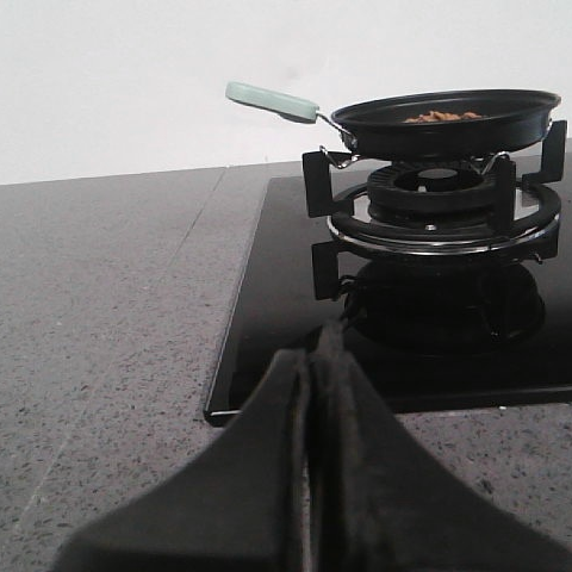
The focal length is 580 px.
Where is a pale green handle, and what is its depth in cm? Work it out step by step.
Position in the image: (302, 110)
Edges: (227, 90), (316, 114)
Apparent size = √((316 - 227)² + (114 - 90)²) = 92 px
Actual size ≈ 6.2 cm
Depth = focal length × actual size / apparent size = 580 × 6.2 / 92 = 39.1 cm
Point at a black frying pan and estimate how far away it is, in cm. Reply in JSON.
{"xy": [514, 122], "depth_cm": 36.6}
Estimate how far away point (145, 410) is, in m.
0.27
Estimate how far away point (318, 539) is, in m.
0.10
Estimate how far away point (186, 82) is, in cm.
68.6
